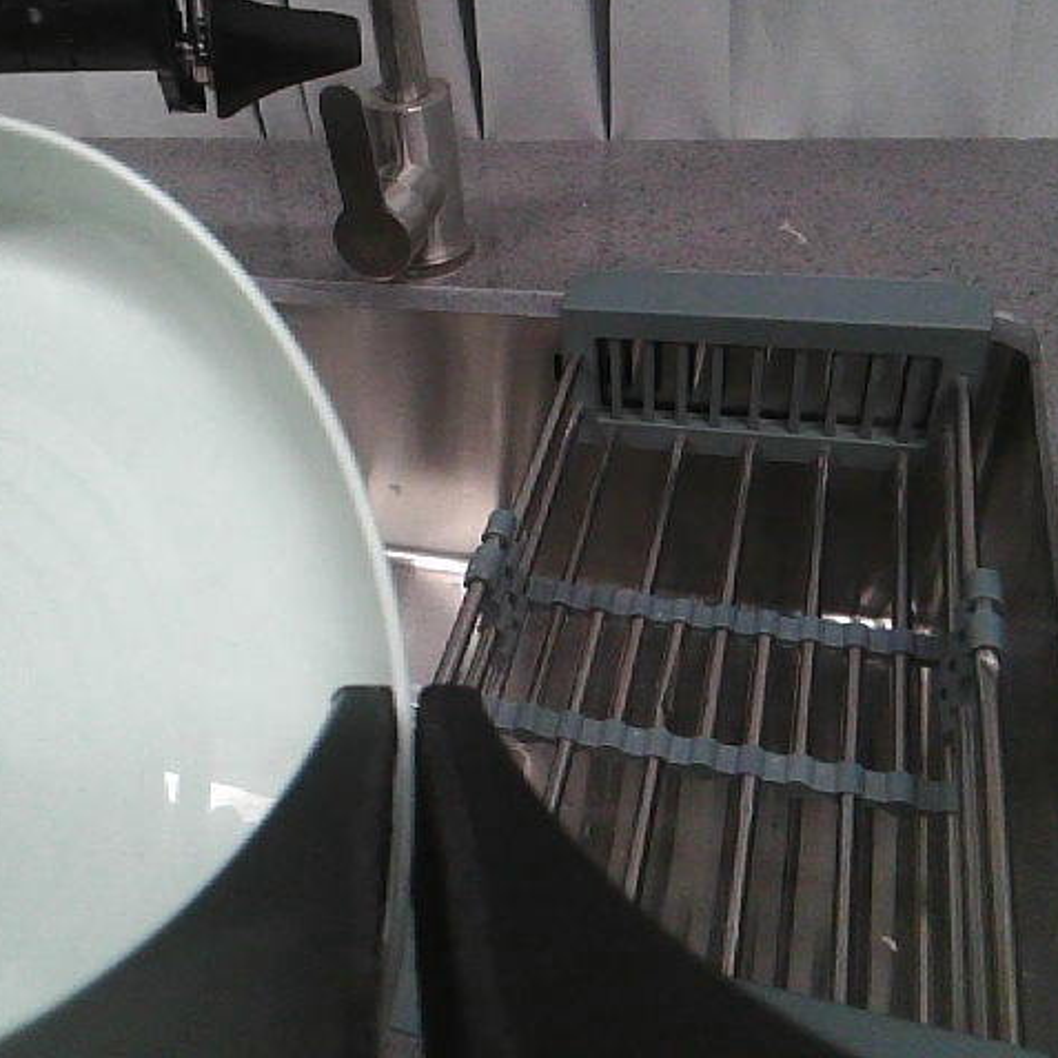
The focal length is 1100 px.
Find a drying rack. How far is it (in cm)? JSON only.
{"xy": [728, 631], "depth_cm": 47.5}
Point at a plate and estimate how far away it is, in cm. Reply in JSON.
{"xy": [47, 582], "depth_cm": 16.2}
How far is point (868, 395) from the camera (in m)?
0.532
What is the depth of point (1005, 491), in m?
0.455
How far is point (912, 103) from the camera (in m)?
0.623
